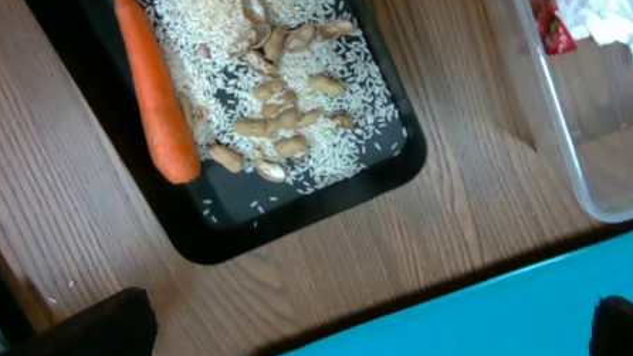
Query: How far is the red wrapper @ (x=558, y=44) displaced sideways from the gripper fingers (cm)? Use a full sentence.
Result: Centering the tool tip on the red wrapper @ (x=558, y=44) calls for a sideways translation of 10.9 cm to the right.
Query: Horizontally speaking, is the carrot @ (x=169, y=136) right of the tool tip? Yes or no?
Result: no
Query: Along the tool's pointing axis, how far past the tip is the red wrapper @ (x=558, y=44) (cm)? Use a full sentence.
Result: In the pointing direction, the distance still to close between the jaws and the red wrapper @ (x=558, y=44) is 20.2 cm.
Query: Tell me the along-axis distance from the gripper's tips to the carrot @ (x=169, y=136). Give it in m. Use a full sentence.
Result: Depth-wise, along the approach, the carrot @ (x=169, y=136) lies in front of the fingers by 0.211 m.
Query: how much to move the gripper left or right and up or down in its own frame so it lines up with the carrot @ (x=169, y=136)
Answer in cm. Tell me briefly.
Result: Go 13.8 cm to the left and 5.5 cm down.
